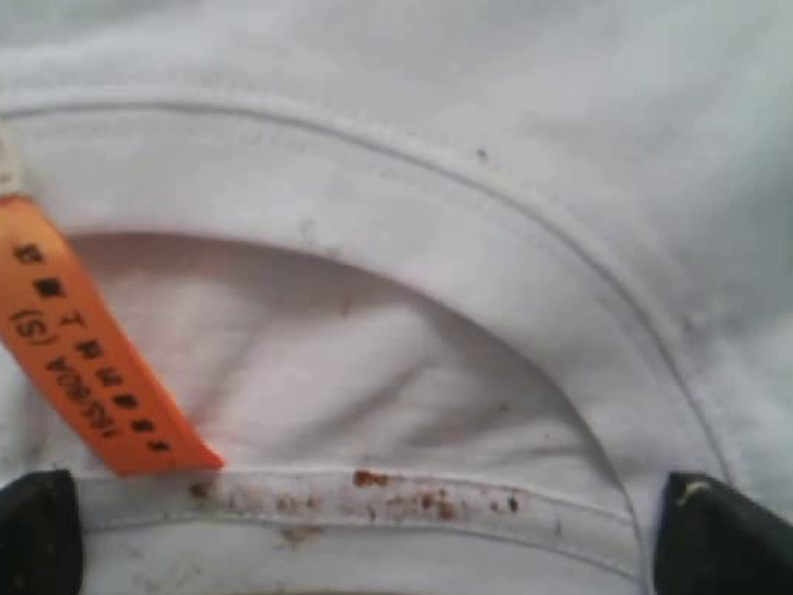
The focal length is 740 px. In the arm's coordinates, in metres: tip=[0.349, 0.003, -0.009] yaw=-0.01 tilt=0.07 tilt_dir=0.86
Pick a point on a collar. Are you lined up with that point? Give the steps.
Collar: at (384, 520)
Spot straight below the gripper: (375, 513)
Error right in the image ≈ 0.001 m
Error up in the image ≈ -0.002 m
Image right, in the arm's axes = (cos(yaw), sin(yaw)) = (cos(-0.01), sin(-0.01)) = (1.000, -0.010)
Image up, in the arm's axes = (-sin(yaw), cos(yaw)) = (0.010, 1.000)
Move = error right × image right + error up × image up = 0.001 × (1.000, -0.010) + (-0.002) × (0.010, 1.000) = (0.001, -0.002) m
Goal = tip + move = (0.349, 0.003) + (0.001, -0.002) = (0.350, 0.001) m
Length of the move = √(0.001² + (-0.002)²) = 0.002 m
Lined up (within 0.02 m)? 0.002 < 0.02, so yes
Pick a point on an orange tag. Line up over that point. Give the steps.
Orange tag: at (74, 339)
Spot straight below the gripper: (375, 513)
Error right in the image ≈ -0.042 m
Error up in the image ≈ 0.034 m
Image right, in the arm's axes = (cos(yaw), sin(yaw)) = (cos(-0.01), sin(-0.01)) = (1.000, -0.010)
Image up, in the arm's axes = (-sin(yaw), cos(yaw)) = (0.010, 1.000)
Move = error right × image right + error up × image up = -0.042 × (1.000, -0.010) + 0.034 × (0.010, 1.000) = (-0.042, 0.034) m
Goal = tip + move = (0.349, 0.003) + (-0.042, 0.034) = (0.307, 0.037) m
Length of the move = √((-0.042)² + 0.034²) = 0.054 m
Lined up before the move (within 0.02 m)? 0.054 ≥ 0.02, so no
